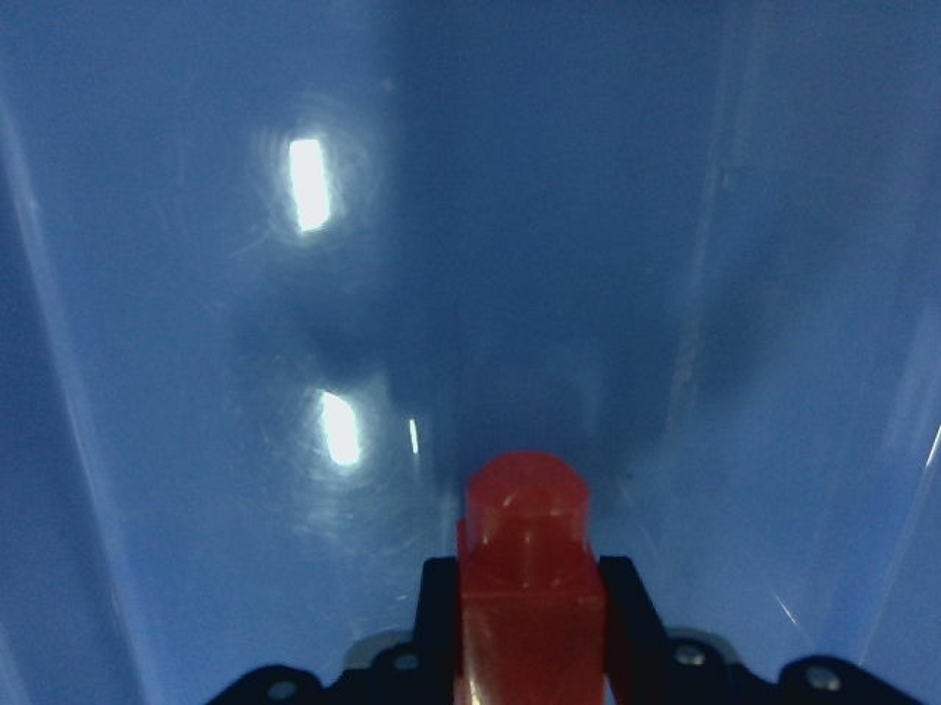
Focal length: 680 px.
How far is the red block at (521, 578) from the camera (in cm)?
13.7
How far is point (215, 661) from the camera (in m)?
0.188
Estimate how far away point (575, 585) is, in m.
0.137
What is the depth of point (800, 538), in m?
0.190
